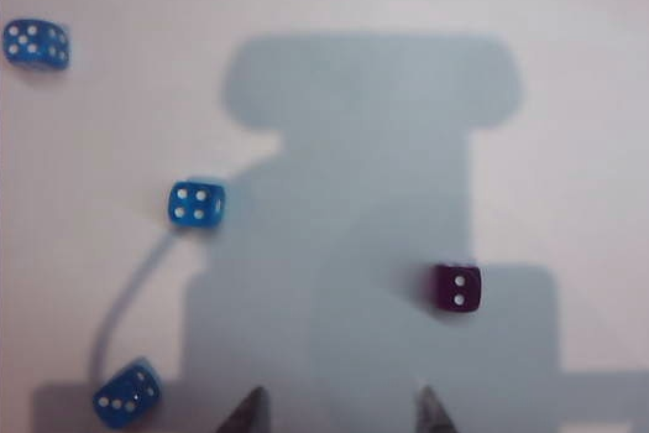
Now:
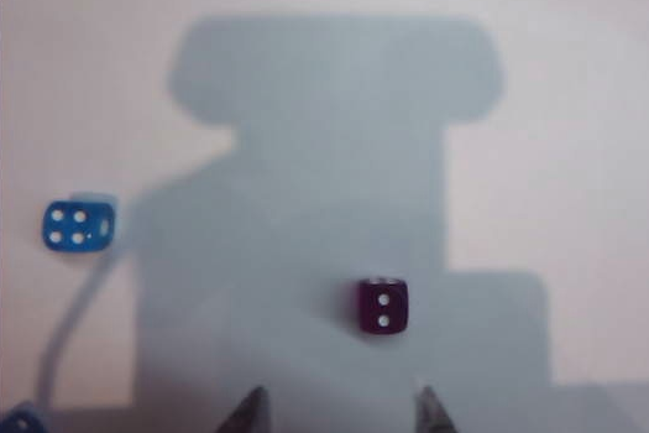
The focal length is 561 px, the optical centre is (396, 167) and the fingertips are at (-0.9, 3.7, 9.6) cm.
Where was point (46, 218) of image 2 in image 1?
[172, 196]
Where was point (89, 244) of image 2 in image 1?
[207, 220]
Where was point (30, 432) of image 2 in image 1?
[146, 384]
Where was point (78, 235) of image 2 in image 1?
[199, 212]
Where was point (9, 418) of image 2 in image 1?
[128, 371]
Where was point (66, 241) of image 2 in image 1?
[187, 216]
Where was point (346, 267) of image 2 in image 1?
[415, 253]
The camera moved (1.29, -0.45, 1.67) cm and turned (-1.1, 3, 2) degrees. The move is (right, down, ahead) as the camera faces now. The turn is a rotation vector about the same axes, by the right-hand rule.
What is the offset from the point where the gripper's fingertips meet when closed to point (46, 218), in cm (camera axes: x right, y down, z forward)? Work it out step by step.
Same point in image 1: (172, 196)
Lens distortion: small
With the camera's turn undone = (172, 196) rotated by (1.1, -3, -2) degrees = (138, 194)
Disparity in x = 138 - 46 = 92 px
Pixels from centre = 138 - 396 = -258 px
Depth = (focal length * move right - pixels from centre * move ahead) / disparity = (561 * 1.29 - (-258) * 1.67) / 92 = (723.69 - (-430.86)) / 92 = 1154.55 / 92 = 12.5 cm
Right of the camera = (x - centre x) * depth / focal length = (46 - 396) * 12.5 / 561 = -7.8 cm
Down from the camera = (y - centre y) * depth / focal length = (218 - 167) * 12.5 / 561 = 1.1 cm
From the fingertips = (right, down, depth) - fingertips = (-7.8, 1.1, 12.5) - (-0.9, 3.7, 9.6) = (-6.9, -2.6, 2.9) cm
Between the fingers? no
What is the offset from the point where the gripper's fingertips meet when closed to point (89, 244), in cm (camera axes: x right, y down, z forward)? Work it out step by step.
Same point in image 1: (207, 220)
Lens distortion: small
With the camera's turn undone = (207, 220) rotated by (1.1, -3, -2) degrees = (176, 217)
Disparity in x = 176 - 89 = 87 px
Pixels from centre = 176 - 396 = -220 px
Depth = (focal length * move right - pixels from centre * move ahead) / disparity = (561 * 1.29 - (-220) * 1.67) / 87 = (723.69 - (-367.4)) / 87 = 1091.09 / 87 = 12.5 cm
Right of the camera = (x - centre x) * depth / focal length = (89 - 396) * 12.5 / 561 = -6.8 cm
Down from the camera = (y - centre y) * depth / focal length = (244 - 167) * 12.5 / 561 = 1.7 cm
From the fingertips = (right, down, depth) - fingertips = (-6.8, 1.7, 12.5) - (-0.9, 3.7, 9.6) = (-5.9, -2.0, 2.9) cm
Between the fingers? no
